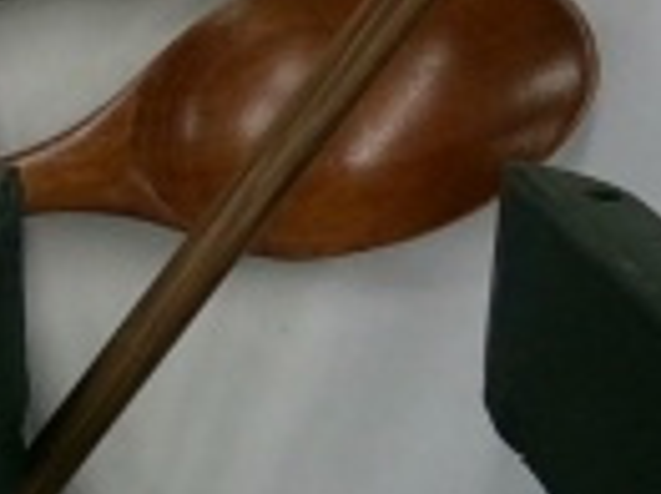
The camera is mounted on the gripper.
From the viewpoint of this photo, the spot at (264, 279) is 167 millimeters away.
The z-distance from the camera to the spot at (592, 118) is 172 millimeters.
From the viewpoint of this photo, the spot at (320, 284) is 168 millimeters away.
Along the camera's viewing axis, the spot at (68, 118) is 166 millimeters out.
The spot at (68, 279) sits 165 millimeters from the camera.
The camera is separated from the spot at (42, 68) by 166 millimeters.
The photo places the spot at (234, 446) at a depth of 166 millimeters.
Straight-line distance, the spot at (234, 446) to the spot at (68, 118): 56 millimeters.
